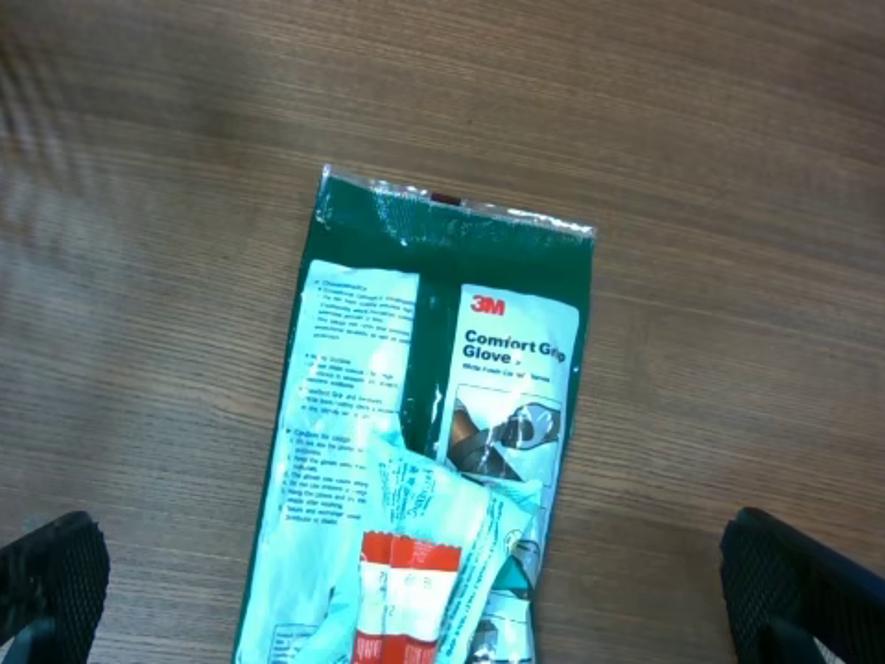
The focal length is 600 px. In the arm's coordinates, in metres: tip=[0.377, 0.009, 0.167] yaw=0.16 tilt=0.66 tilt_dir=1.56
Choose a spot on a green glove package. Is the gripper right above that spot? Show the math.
Green glove package: at (436, 349)
Where the gripper would land: (371, 489)
Error right in the image ≈ 0.029 m
Error up in the image ≈ 0.059 m
Image right, in the arm's axes = (cos(yaw), sin(yaw)) = (cos(0.16), sin(0.16)) = (0.987, 0.159)
Image up, in the arm's axes = (-sin(yaw), cos(yaw)) = (-0.159, 0.987)
Move = error right × image right + error up × image up = 0.029 × (0.987, 0.159) + 0.059 × (-0.159, 0.987) = (0.019, 0.063) m
Goal = tip + move = (0.377, 0.009) + (0.019, 0.063) = (0.396, 0.072) m
Length of the move = √(0.019² + 0.063²) = 0.066 m
Lined up (within 0.02 m)? 0.066 ≥ 0.02, so no
